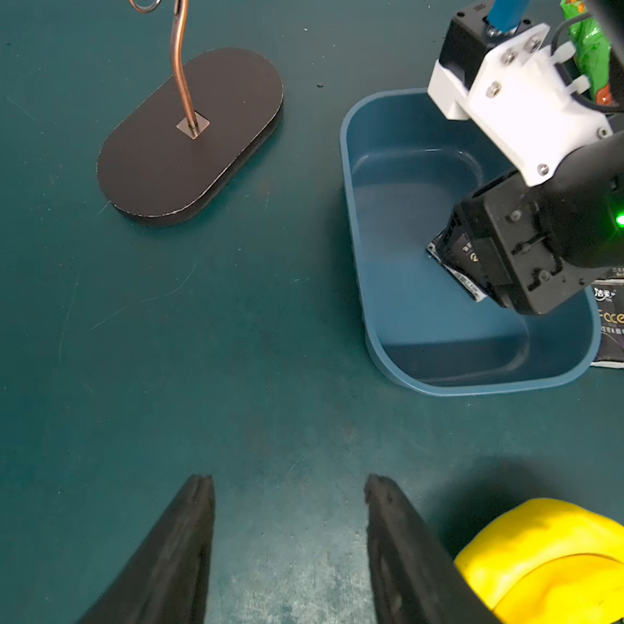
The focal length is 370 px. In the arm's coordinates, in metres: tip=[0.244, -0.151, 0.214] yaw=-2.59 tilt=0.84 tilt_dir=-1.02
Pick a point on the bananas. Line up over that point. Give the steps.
Bananas: pixel (555, 559)
Where the gripper would land: (293, 462)
Gap right in the picture ~ 0.155 m
Gap up in the picture ~ -0.047 m
Picture right, in the arm's axes = (cos(yaw), sin(yaw)) = (cos(-2.59), sin(-2.59)) = (-0.852, -0.524)
Picture up, in the arm's axes = (-sin(yaw), cos(yaw)) = (0.524, -0.852)
Move = gap right * picture right + gap up * picture up = 0.155 * (-0.852, -0.524) + (-0.047) * (0.524, -0.852) = (-0.157, -0.041) m
Goal = tip + move = (0.244, -0.151) + (-0.157, -0.041) = (0.087, -0.192) m
Distance to move = sqrt((-0.157)**2 + (-0.041)**2) = 0.162 m
Already lined up (within 0.02 m)? 0.162 >= 0.02, so no
